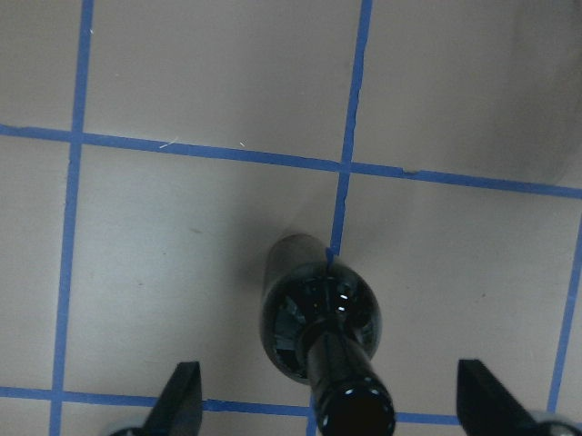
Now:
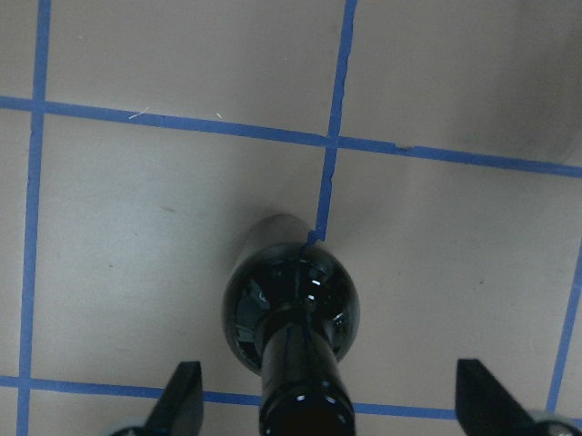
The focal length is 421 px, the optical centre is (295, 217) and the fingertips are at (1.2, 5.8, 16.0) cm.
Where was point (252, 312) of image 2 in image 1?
[290, 324]
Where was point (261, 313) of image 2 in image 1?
[299, 325]
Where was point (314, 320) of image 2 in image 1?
[346, 328]
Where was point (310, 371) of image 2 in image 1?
[352, 370]
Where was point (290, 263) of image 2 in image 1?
[320, 281]
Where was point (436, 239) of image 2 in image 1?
[442, 255]
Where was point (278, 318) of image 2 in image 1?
[315, 328]
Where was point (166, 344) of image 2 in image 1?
[193, 357]
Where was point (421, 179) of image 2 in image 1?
[426, 200]
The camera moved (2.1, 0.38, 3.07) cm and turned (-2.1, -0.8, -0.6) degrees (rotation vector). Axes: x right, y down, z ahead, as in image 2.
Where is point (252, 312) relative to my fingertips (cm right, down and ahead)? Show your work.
In image 1: (290, 324)
Lens distortion: small
With the camera's turn undone = (290, 324) rotated by (2.1, 0.8, 0.6) degrees = (295, 308)
Disparity in x = 295 - 252 = 43 px
Pixels from centre = 295 - 295 = 0 px
Depth = (focal length × move right - pixels from centre × move ahead) / disparity = (421 × 2.1 - 0 × 3.07) / 43 = (884.1 - 0) / 43 = 884.1 / 43 = 20.6 cm
Right of the camera = (x - centre x) × depth / focal length = (252 - 295) × 20.6 / 421 = -2.1 cm
Down from the camera = (y - centre y) × depth / focal length = (312 - 217) × 20.6 / 421 = 4.6 cm
Offset = (right, down, depth) - fingertips = (-2.1, 4.6, 20.6) - (1.2, 5.8, 16.0) = (-3.3, -1.2, 4.6) cm
Between the fingers? no
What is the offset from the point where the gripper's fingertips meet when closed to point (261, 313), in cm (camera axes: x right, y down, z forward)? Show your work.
In image 1: (299, 325)
Lens distortion: small
With the camera's turn undone = (299, 325) rotated by (2.1, 0.8, 0.6) degrees = (304, 309)
Disparity in x = 304 - 261 = 43 px
Pixels from centre = 304 - 295 = 9 px
Depth = (focal length × move right - pixels from centre × move ahead) / disparity = (421 × 2.1 - 9 × 3.07) / 43 = (884.1 - 27.63) / 43 = 856.47 / 43 = 19.9 cm
Right of the camera = (x - centre x) × depth / focal length = (261 - 295) × 19.9 / 421 = -1.6 cm
Down from the camera = (y - centre y) × depth / focal length = (313 - 217) × 19.9 / 421 = 4.5 cm
Offset = (right, down, depth) - fingertips = (-1.6, 4.5, 19.9) - (1.2, 5.8, 16.0) = (-2.8, -1.3, 3.9) cm
Between the fingers? no
